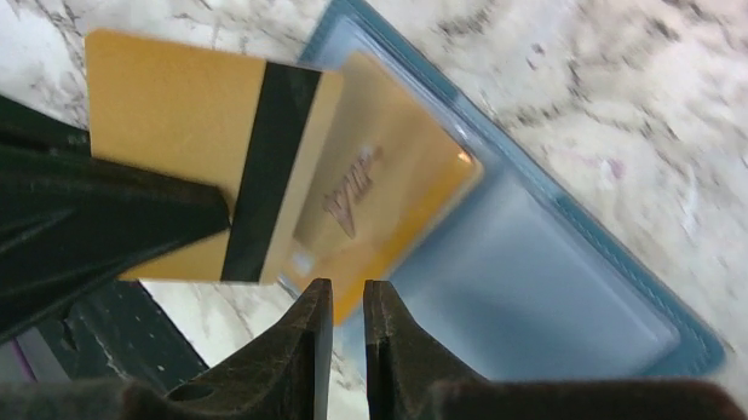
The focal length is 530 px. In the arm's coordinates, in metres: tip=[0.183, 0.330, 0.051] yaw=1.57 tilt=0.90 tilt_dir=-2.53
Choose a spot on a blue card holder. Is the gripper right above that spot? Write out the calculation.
Blue card holder: at (522, 283)
Going straight down, the gripper lands at: (411, 264)
Offset right in the image ~ 0.036 m
Offset up in the image ~ -0.002 m
Image right, in the arm's axes = (cos(yaw), sin(yaw)) = (cos(1.57), sin(1.57)) = (0.001, 1.000)
Image up, in the arm's axes = (-sin(yaw), cos(yaw)) = (-1.000, 0.001)
Move = offset right * image right + offset up * image up = 0.036 * (0.001, 1.000) + (-0.002) * (-1.000, 0.001) = (0.002, 0.036) m
Goal = tip + move = (0.183, 0.330) + (0.002, 0.036) = (0.185, 0.366) m
Distance to move = sqrt(0.002**2 + 0.036**2) = 0.036 m
Lined up (within 0.02 m)? 0.036 >= 0.02, so no
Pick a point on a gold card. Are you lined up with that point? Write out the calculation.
Gold card: at (208, 116)
Going straight down, the gripper lands at: (411, 264)
Offset right in the image ~ -0.014 m
Offset up in the image ~ 0.048 m
Image right, in the arm's axes = (cos(yaw), sin(yaw)) = (cos(1.57), sin(1.57)) = (0.001, 1.000)
Image up, in the arm's axes = (-sin(yaw), cos(yaw)) = (-1.000, 0.001)
Move = offset right * image right + offset up * image up = -0.014 * (0.001, 1.000) + 0.048 * (-1.000, 0.001) = (-0.048, -0.014) m
Goal = tip + move = (0.183, 0.330) + (-0.048, -0.014) = (0.135, 0.316) m
Distance to move = sqrt((-0.048)**2 + (-0.014)**2) = 0.050 m
Lined up (within 0.02 m)? 0.050 >= 0.02, so no
